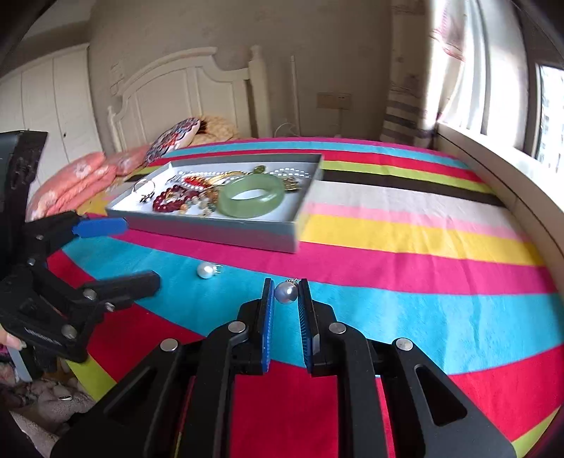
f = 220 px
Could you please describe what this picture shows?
A black gripper holds a small round silvery-white item over a bed with a brightly striped cover, where a tray of jewellery is sitting.
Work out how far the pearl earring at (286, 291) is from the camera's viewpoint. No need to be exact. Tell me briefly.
The range from the camera to the pearl earring at (286, 291) is 4 inches.
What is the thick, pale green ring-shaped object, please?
A bangle
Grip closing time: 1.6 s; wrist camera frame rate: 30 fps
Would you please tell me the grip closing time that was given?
The grip closing time given is 1.6 s.
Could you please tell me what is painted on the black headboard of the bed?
The headboard is not black; it is cream-coloured, and no painting is visible on it.
